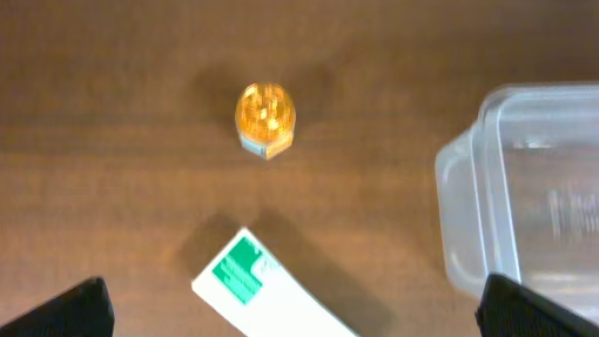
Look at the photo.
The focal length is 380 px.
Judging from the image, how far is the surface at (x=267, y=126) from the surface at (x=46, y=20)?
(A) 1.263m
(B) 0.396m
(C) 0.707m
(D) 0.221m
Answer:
D
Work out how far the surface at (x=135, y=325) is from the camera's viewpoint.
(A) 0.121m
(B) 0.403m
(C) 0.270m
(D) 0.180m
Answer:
C
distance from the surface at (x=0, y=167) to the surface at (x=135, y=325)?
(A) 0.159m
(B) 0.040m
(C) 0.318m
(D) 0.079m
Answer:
A
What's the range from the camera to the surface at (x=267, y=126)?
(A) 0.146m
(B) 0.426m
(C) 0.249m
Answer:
C
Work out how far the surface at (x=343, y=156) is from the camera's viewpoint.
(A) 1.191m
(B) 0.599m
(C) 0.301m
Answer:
C
